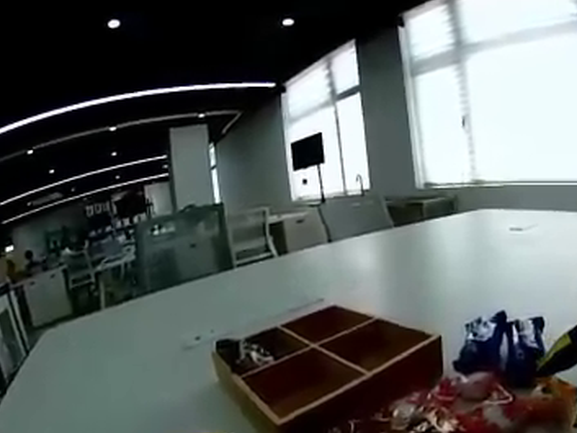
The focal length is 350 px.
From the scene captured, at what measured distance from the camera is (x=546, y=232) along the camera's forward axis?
37.33 inches

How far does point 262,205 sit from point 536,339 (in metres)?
5.480

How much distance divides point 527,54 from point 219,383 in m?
2.668

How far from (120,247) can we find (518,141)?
5238mm

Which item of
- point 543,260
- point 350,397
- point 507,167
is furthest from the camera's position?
point 507,167

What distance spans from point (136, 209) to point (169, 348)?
5.741m

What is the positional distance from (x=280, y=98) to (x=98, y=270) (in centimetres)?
328.0

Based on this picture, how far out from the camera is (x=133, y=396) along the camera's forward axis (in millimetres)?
407

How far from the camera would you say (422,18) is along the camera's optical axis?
263.4 centimetres

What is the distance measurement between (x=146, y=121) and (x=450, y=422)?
553.8 cm

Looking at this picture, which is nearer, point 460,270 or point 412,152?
point 460,270

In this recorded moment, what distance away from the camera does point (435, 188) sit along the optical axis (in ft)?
9.023

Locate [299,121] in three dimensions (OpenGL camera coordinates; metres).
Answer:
(0.101, 1.290, -4.588)

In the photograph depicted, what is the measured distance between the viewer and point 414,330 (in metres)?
0.350

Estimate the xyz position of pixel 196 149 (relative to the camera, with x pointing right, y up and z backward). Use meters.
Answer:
(-1.599, 1.159, -5.667)

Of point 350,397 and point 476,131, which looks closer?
point 350,397

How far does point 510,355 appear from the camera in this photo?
0.870 feet

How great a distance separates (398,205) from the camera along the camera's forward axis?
9.144ft

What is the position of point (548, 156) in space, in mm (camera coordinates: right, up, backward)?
(1723, 511, -1851)

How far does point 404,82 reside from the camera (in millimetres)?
2880

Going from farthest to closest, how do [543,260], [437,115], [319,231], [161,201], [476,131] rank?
[161,201]
[319,231]
[437,115]
[476,131]
[543,260]

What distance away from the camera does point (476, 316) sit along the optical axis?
43.9 cm
